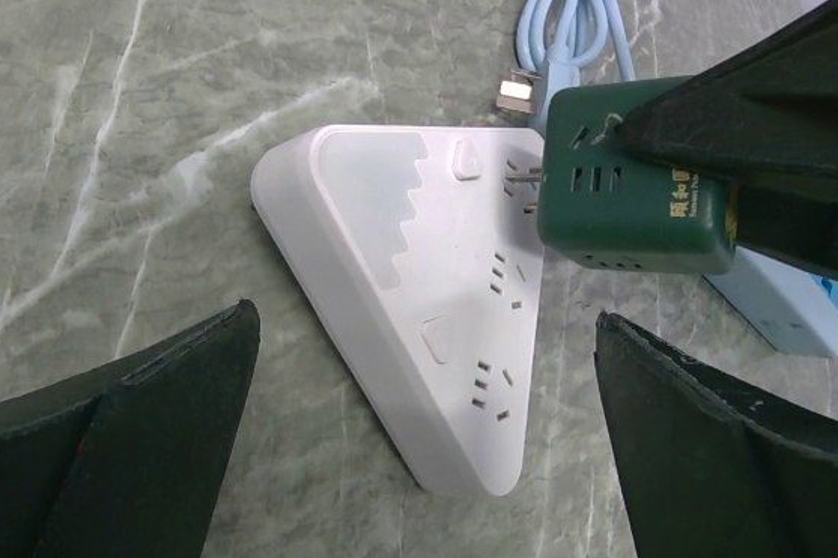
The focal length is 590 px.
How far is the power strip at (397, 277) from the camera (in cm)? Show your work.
True size ≈ 10.5 cm
Endpoints: (397, 127), (397, 445)
Apparent size = 445 - 127 = 318 px
Distance from the camera = focal length * true size / apparent size = 590 * 10.5 / 318 = 19.5 cm
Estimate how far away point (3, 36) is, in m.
0.168
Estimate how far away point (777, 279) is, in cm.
34.7
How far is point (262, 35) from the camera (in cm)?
22.2
